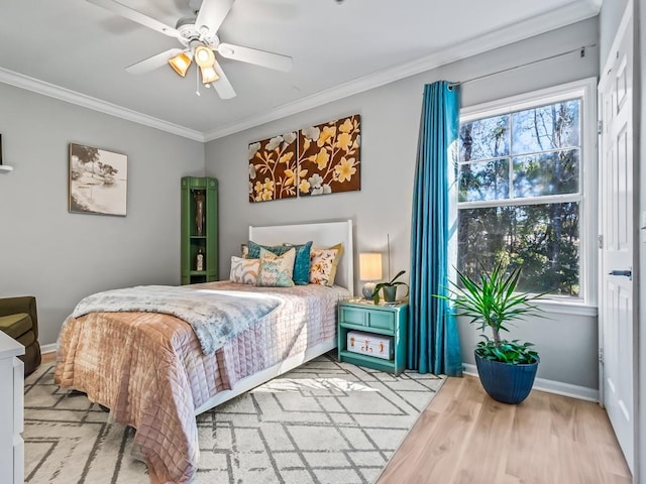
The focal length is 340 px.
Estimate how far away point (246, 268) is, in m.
3.379
